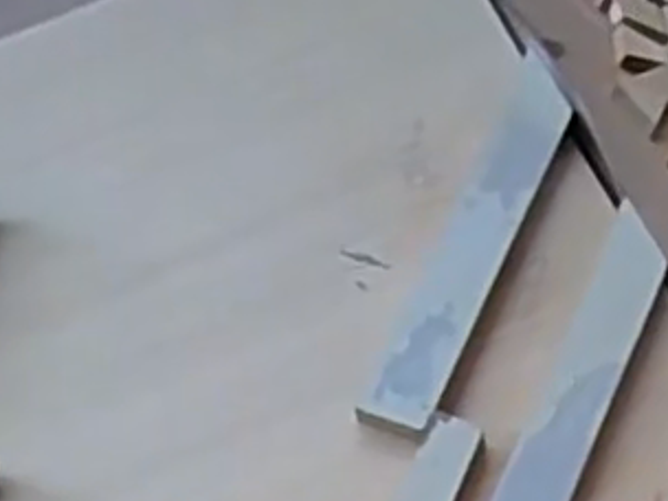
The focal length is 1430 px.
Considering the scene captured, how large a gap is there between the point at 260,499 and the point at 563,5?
0.295 meters

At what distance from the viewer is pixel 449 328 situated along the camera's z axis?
61.3cm

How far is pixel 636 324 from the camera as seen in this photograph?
60.9 centimetres

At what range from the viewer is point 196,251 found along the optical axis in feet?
2.149

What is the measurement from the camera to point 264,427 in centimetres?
61.7

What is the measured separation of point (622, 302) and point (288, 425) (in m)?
0.155

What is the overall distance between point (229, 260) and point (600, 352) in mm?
173

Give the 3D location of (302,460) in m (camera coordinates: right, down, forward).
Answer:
(-0.014, 0.090, 0.609)

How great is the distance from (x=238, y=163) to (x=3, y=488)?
181 millimetres

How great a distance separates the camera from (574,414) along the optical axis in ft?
1.940

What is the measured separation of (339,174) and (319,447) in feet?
0.438

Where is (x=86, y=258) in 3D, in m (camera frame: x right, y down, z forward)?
(-0.111, 0.004, 0.657)

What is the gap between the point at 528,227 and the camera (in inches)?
25.44

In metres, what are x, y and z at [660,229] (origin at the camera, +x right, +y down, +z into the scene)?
(0.151, -0.010, 0.652)

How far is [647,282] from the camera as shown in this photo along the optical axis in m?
0.617

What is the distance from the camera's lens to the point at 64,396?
628 mm

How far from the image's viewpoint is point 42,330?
643 millimetres

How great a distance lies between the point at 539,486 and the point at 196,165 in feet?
0.725
